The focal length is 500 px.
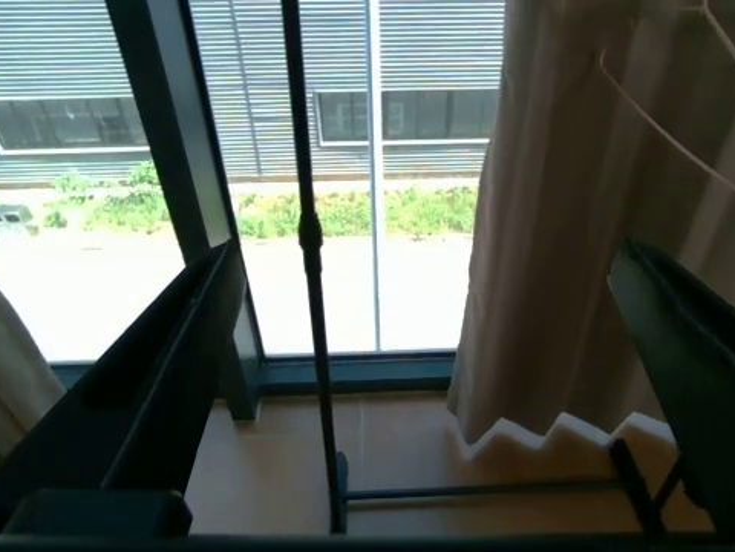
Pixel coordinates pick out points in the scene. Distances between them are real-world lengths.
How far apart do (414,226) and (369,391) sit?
56.1 cm

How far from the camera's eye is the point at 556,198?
956mm

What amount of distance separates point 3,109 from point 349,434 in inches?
44.54

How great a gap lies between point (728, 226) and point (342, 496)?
1077 millimetres

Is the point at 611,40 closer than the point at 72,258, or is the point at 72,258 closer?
the point at 611,40

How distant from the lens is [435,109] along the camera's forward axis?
43.76 inches

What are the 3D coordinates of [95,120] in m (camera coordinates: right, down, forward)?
(-0.589, -0.338, 1.115)

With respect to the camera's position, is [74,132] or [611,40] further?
[74,132]

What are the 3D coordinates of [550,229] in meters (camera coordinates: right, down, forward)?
(0.371, -0.095, 0.994)

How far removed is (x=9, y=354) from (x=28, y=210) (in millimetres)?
345

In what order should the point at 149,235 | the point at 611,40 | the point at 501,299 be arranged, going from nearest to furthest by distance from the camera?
the point at 611,40, the point at 501,299, the point at 149,235

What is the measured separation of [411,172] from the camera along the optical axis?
1.205 metres

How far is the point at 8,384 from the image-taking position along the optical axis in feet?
3.912

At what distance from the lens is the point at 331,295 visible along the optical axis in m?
1.431

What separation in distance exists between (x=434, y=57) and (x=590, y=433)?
1.103m

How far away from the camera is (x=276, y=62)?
1046mm

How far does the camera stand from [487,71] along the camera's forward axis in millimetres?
1062

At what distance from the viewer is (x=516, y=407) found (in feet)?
4.228

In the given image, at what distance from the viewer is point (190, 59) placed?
982 millimetres

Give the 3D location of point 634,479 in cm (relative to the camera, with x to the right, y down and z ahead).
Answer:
(69.4, 52.7, 125.6)

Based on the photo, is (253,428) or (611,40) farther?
(253,428)

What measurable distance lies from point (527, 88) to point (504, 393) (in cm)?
74.7

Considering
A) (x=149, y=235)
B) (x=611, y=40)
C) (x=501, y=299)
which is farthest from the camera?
(x=149, y=235)
